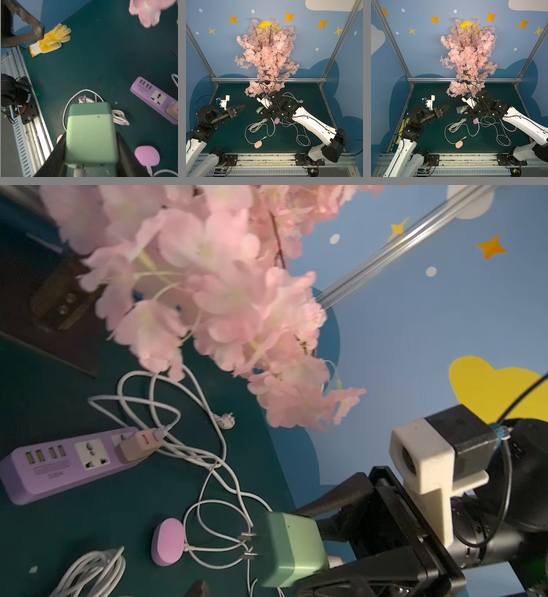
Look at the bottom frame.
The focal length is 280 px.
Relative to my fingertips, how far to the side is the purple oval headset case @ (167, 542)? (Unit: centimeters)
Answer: left: 16
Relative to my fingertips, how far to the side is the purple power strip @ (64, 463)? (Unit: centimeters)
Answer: left: 24
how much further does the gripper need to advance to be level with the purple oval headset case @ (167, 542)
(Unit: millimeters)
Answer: 218
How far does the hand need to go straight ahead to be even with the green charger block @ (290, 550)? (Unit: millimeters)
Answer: 59
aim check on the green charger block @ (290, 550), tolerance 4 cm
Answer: No.
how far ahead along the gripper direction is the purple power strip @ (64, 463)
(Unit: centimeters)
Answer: 20
